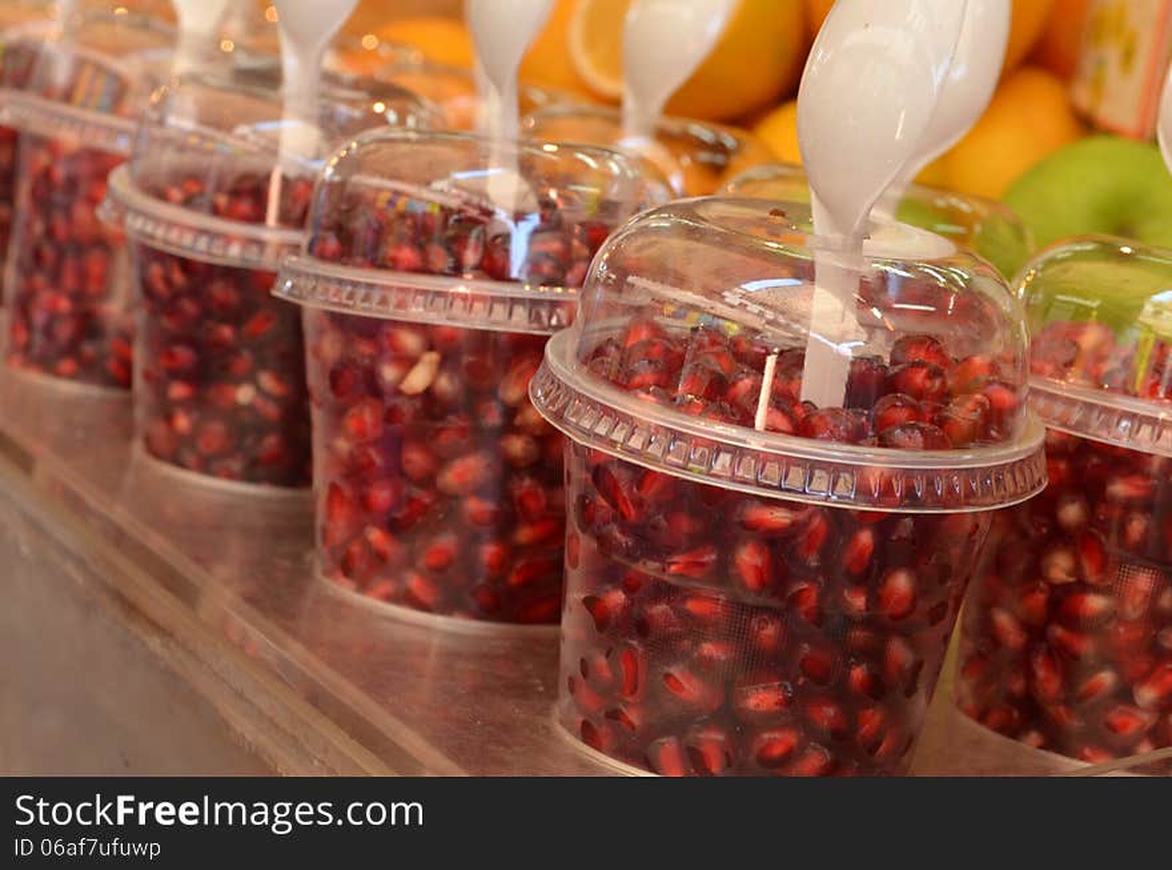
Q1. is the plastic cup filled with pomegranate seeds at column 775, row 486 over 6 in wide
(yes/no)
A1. No.

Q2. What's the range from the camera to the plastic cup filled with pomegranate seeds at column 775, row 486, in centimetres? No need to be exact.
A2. Roughly 49 cm.

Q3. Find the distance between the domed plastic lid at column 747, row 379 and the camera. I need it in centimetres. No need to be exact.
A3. Roughly 50 cm.

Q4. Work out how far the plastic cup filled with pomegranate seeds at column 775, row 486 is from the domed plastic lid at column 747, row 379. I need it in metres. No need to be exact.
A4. Roughly 0.02 m.

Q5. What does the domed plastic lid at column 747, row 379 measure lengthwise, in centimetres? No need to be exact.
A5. Roughly 9 cm.

